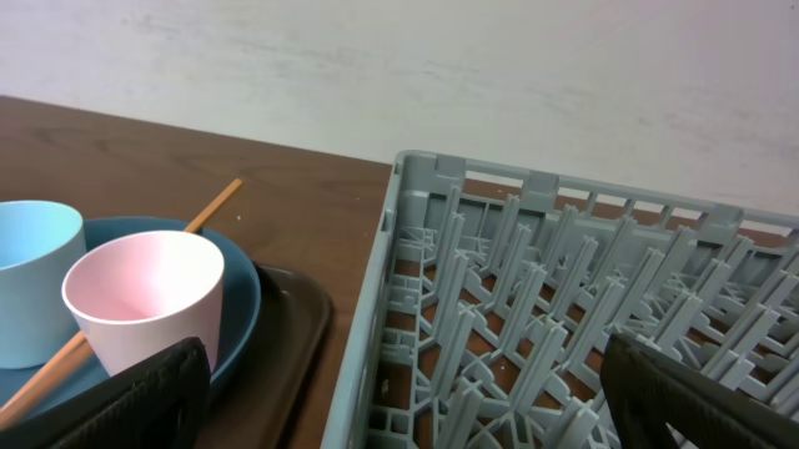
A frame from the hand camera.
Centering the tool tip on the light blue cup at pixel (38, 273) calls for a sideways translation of 0.19 m left.
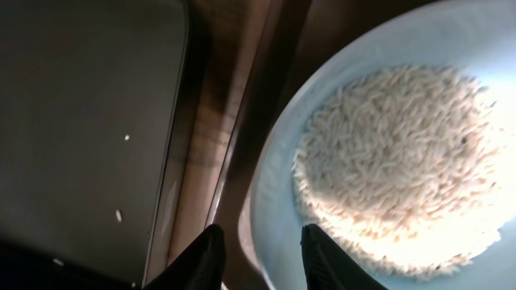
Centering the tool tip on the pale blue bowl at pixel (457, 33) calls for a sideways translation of 0.07 m right.
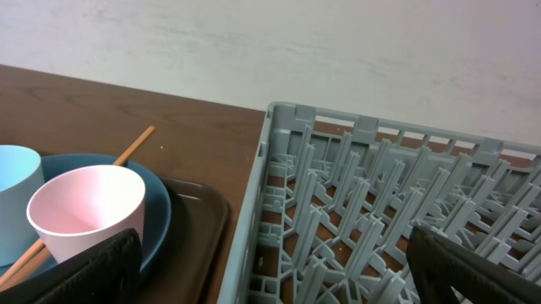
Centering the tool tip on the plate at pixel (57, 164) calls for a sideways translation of 0.23 m left.
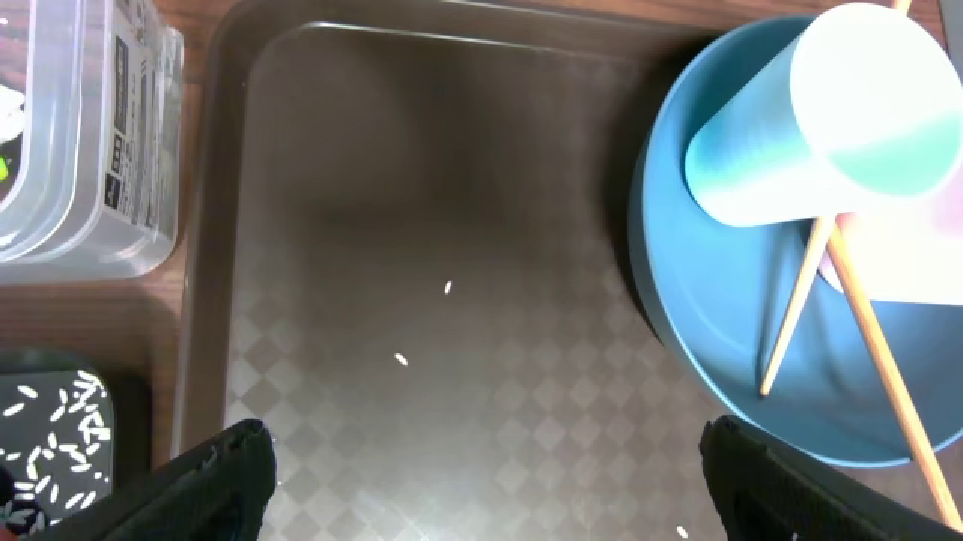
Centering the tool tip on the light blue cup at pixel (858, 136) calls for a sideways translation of 0.16 m right.
